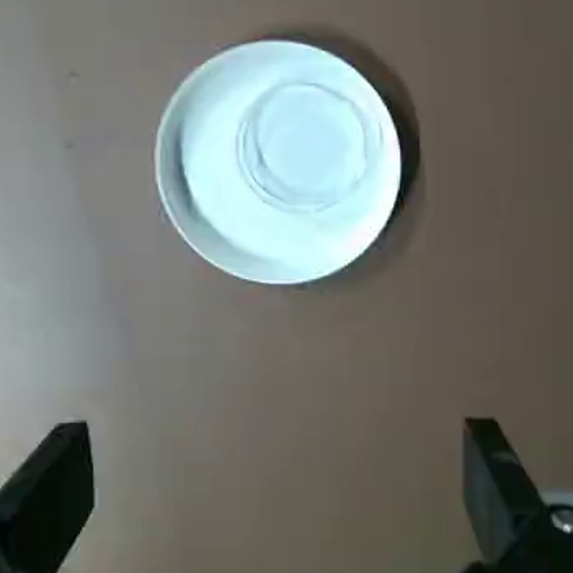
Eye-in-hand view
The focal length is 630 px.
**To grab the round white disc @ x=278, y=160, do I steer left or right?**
Should be left.

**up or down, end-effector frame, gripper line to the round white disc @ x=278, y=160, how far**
Just 1.9 in up.

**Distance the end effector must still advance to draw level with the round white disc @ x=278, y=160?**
Roughly 13.6 in ahead of the tips.

